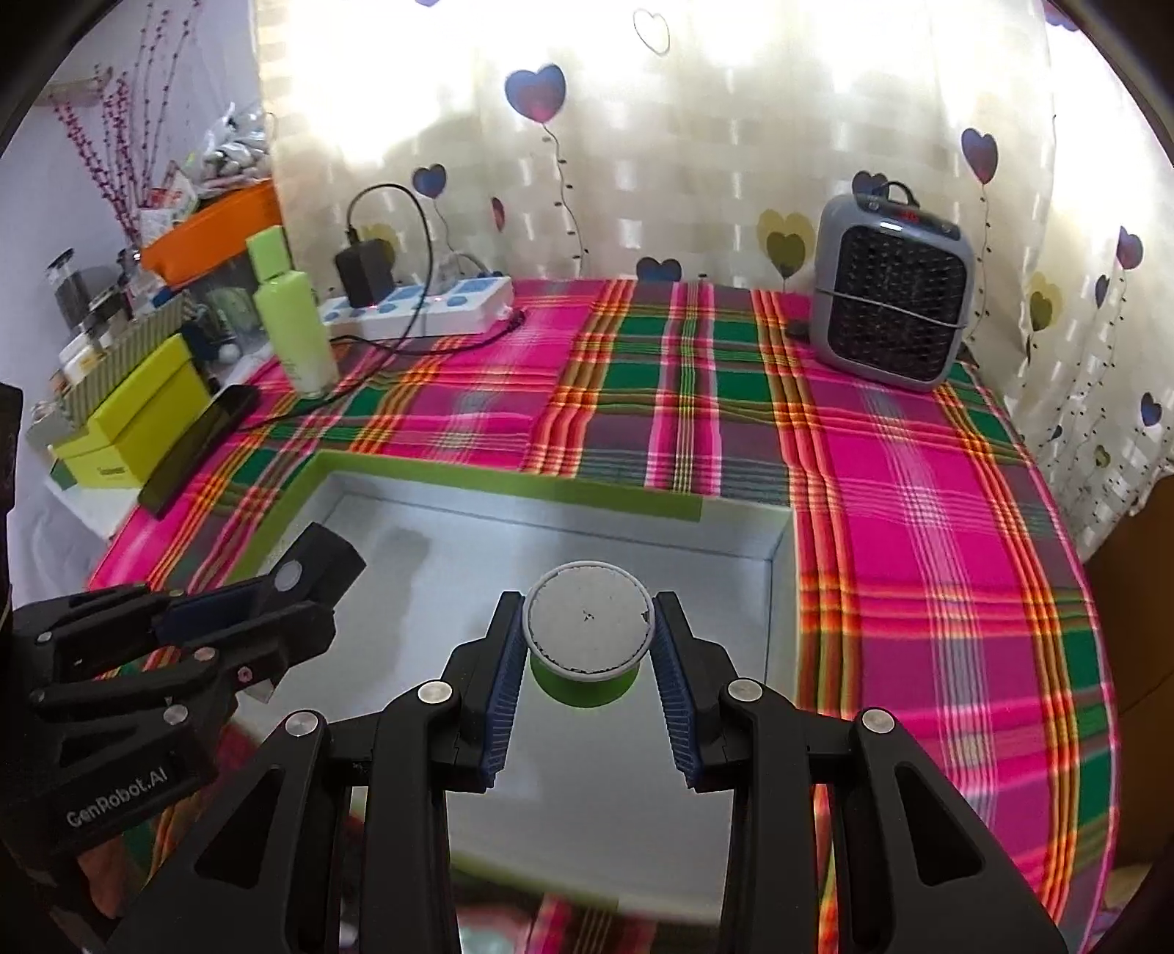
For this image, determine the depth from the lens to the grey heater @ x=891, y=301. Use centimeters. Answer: 22.6 centimeters.
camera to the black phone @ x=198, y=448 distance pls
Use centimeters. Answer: 29.4 centimeters.
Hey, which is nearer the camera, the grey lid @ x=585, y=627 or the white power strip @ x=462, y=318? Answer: The grey lid.
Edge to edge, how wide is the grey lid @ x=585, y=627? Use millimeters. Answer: 32 millimeters.
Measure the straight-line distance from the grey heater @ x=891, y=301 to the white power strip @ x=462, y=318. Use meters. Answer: 0.333 meters.
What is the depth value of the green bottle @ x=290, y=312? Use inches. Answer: 11.0 inches.
